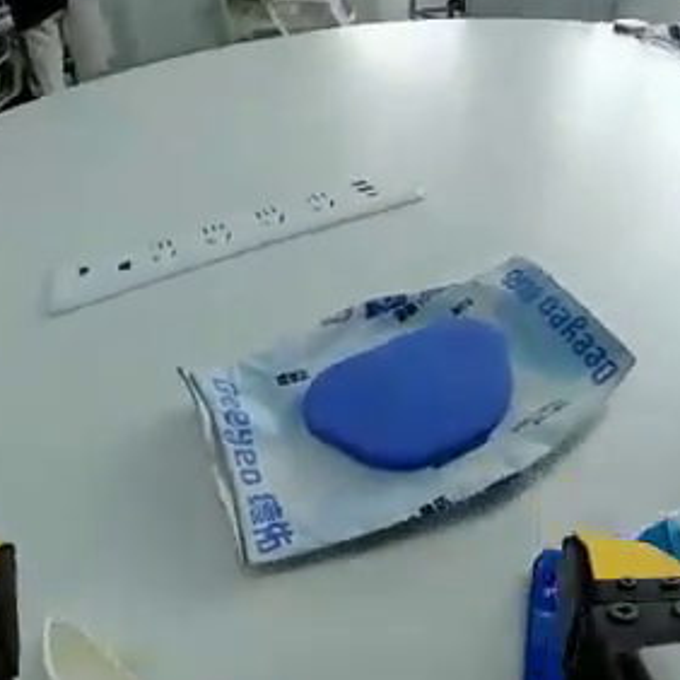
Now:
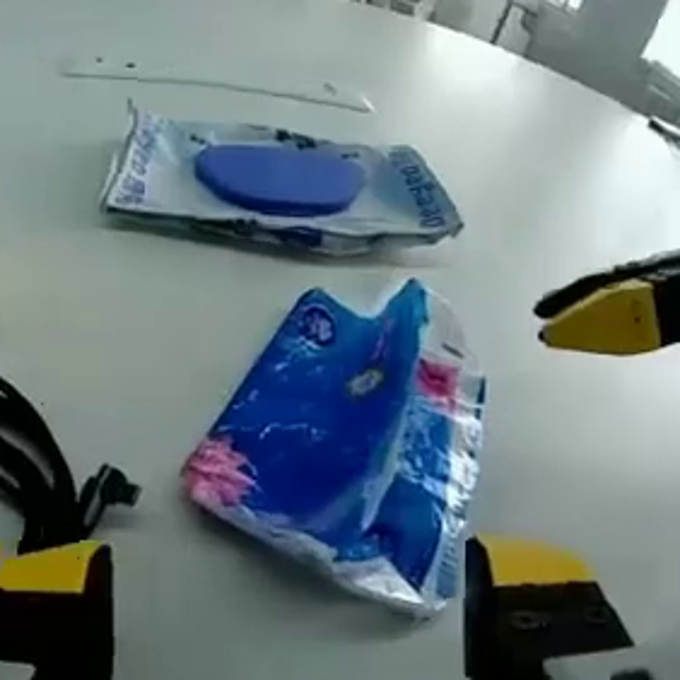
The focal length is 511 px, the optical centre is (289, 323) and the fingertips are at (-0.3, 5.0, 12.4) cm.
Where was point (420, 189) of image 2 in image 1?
[572, 329]
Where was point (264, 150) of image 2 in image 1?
[373, 358]
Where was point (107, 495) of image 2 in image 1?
out of view
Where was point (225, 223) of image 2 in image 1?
[407, 522]
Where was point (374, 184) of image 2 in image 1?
[516, 341]
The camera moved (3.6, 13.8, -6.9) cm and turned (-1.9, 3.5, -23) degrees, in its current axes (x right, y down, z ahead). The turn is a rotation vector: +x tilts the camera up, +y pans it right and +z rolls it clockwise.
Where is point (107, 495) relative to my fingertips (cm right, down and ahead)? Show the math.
Same point in image 1: out of view, so can't triangulate
Depth ≈ 15.6 cm
Right of the camera ≈ -6.1 cm
Down from the camera ≈ 5.8 cm
Offset = (right, down, depth) − fingertips = (-6.1, 5.8, 15.6) − (-0.3, 5.0, 12.4) = (-5.8, 0.8, 3.2) cm
Would closing now pinch that exact spot? no
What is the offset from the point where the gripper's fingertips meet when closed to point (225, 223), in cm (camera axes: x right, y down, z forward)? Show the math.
Same point in image 1: (407, 522)
Lens distortion: significant, but it mostly cancels in the depth
With the camera's turn undone = (407, 522) rotated by (1.9, -3.5, 23) degrees = (292, 525)
Shift in y = 525 − 223 = 302 px
Pixels from centre = 525 − 323 = 202 px
Depth = (focal length × move down − pixels from centre × move ahead) / shift = (511 × 13.8 − 202 × (-6.9)) / 302 = (7051.8 − (-1393.8)) / 302 = 8445.6 / 302 = 28.0 cm
Right of the camera ≈ -3.6 cm
Down from the camera ≈ -5.6 cm
Offset = (right, down, depth) − fingertips = (-3.6, -5.6, 28.0) − (-0.3, 5.0, 12.4) = (-3.3, -10.6, 15.6) cm
Would closing now pinch that exact spot? no
